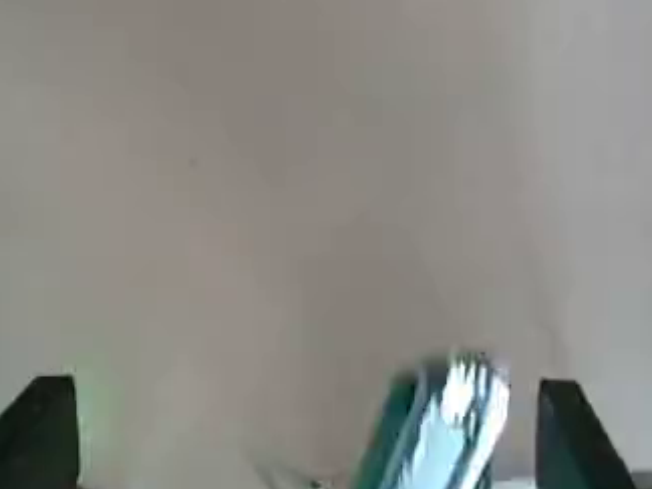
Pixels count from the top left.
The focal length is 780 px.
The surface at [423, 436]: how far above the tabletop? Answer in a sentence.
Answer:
Measured up from the tabletop, the surface at [423, 436] is at 346 millimeters.
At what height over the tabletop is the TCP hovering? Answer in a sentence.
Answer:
The tool tip's height over the tabletop is 357 millimeters.
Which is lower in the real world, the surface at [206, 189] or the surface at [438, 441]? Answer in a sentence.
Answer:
The one that's lower is the surface at [206, 189].
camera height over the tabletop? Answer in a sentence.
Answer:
The lens's height over the tabletop is 458 millimeters.
